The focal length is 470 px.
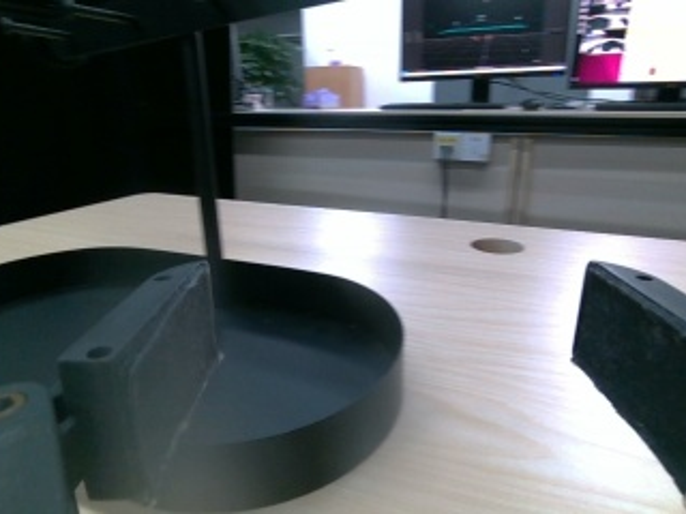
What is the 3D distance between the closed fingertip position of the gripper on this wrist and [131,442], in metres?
0.064

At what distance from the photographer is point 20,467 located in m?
0.052

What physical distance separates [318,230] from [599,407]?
0.363 meters

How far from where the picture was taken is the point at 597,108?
1301 mm

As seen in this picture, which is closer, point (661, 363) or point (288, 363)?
point (661, 363)

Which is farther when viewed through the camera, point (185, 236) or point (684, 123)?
point (684, 123)

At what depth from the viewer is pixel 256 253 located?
1.478 ft

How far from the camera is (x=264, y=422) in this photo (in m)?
0.204

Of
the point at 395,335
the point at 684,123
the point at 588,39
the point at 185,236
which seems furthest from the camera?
the point at 588,39

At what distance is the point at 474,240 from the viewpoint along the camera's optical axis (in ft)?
1.503

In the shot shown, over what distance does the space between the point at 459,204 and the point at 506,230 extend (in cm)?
101.0

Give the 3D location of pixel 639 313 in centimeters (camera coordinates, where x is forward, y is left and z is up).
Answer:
(7.1, -4.6, -0.9)

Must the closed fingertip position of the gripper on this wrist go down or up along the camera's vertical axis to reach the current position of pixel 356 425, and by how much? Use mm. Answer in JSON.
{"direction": "down", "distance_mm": 57}

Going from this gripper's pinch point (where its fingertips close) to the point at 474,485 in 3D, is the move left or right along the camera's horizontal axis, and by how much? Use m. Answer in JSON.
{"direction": "right", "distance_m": 0.038}

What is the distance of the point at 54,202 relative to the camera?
41.46 inches

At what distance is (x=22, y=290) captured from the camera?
1.094 feet

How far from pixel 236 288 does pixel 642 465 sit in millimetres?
240

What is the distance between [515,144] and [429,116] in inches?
10.24

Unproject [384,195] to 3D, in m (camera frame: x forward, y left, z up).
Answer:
(1.587, -0.143, 0.208)

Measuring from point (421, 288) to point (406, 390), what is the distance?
0.435 feet

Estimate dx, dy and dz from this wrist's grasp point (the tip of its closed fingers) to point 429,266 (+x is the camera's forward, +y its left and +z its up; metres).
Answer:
(0.283, -0.063, -0.002)

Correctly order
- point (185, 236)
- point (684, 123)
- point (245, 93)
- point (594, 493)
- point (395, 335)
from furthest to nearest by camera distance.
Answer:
point (245, 93) → point (684, 123) → point (185, 236) → point (395, 335) → point (594, 493)

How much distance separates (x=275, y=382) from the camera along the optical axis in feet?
0.763

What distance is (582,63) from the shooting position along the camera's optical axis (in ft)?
4.853

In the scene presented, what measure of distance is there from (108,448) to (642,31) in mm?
1745

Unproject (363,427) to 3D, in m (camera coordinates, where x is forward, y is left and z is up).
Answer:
(0.178, -0.008, -0.065)

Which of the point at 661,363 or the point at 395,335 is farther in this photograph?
the point at 395,335
